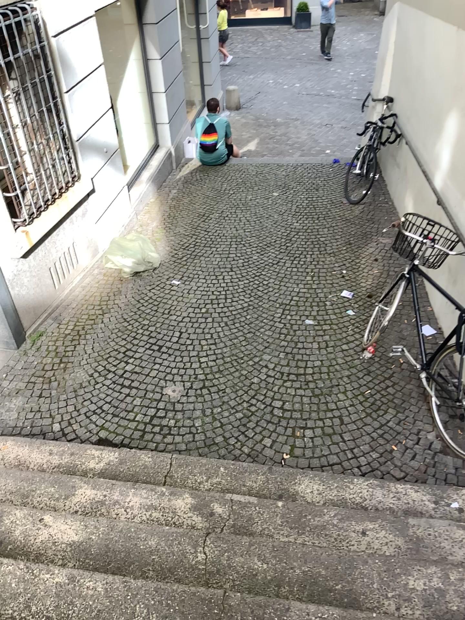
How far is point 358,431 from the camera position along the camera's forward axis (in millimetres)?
3314

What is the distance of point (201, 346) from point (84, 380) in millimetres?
922

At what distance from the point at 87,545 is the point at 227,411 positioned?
1449 mm

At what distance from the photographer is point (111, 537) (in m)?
2.25

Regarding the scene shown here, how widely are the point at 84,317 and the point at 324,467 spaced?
2428 millimetres

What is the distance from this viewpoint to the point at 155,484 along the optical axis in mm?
2723

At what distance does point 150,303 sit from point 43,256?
0.97 meters

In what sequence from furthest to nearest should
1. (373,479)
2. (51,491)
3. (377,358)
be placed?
(377,358), (373,479), (51,491)

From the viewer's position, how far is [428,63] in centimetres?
448

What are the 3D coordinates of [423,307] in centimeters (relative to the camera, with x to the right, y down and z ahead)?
(156, 3, 416)

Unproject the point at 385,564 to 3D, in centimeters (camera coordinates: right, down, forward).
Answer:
(64, 108, 213)

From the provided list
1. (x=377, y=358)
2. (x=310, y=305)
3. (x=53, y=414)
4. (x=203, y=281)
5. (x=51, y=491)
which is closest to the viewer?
(x=51, y=491)

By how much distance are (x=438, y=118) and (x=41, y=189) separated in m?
3.24

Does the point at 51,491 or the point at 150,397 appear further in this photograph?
the point at 150,397

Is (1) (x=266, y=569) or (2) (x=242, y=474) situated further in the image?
(2) (x=242, y=474)

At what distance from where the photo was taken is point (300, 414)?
3.46 m

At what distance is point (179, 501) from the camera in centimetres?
256

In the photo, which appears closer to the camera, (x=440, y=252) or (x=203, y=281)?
(x=440, y=252)

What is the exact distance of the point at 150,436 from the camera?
3.31 meters

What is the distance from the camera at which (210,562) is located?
213 centimetres

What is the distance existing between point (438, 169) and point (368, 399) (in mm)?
1909

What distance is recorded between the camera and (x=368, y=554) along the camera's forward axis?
219cm

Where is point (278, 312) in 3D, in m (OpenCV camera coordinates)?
(0.41, 0.08, 4.45)
